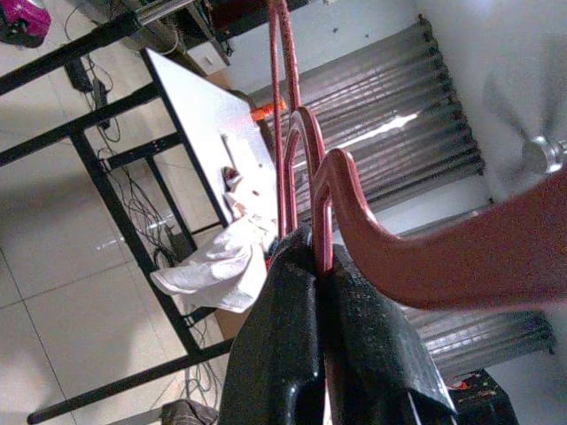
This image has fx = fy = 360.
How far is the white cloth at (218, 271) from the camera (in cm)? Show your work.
Physical size: about 15.7 cm
Edge pixels: (203, 246), (243, 311)
Size in pixels = sqrt((243 - 203)^2 + (311 - 246)^2) = 76 px
Distance = focal length * physical size / size in pixels = 360 * 15.7 / 76 = 74.4 cm
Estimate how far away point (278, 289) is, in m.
0.068
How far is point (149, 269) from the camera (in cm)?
76.7
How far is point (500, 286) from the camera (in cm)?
6.5
